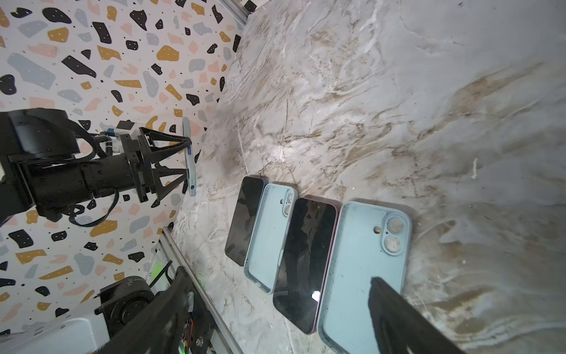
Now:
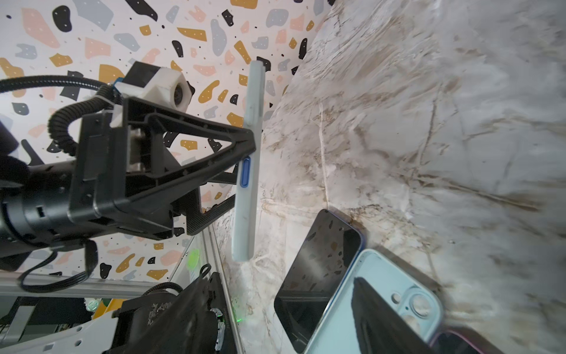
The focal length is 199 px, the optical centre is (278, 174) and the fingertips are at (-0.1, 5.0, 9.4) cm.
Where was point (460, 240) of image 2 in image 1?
[301, 160]
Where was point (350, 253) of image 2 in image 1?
[259, 192]
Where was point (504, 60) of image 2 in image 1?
[307, 75]
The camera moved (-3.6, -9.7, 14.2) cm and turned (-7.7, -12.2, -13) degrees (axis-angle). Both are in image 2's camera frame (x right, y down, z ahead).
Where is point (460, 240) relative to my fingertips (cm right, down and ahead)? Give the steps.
In image 1: (301, 160)
Lens distortion: small
With the camera's turn undone = (301, 160) rotated by (7.7, 12.2, 13) degrees = (352, 142)
Disparity in x = 352 − 460 = -108 px
Pixels from centre = 352 − 278 = 74 px
Depth = (focal length × move right − pixels from centre × move ahead) ÷ disparity = (199 × (-3.6) − 74 × 14.2) ÷ (-108) = (-716.4 − 1050.8) ÷ (-108) = -1767.2 ÷ (-108) = 16.4 cm
Right of the camera ≈ 15.1 cm
Down from the camera ≈ 5.1 cm
Offset = (right, down, depth) − fingertips = (15.1, 5.1, 16.4) − (-0.1, 5.0, 9.4) = (15.2, 0.1, 7.0) cm
Between the fingers? no
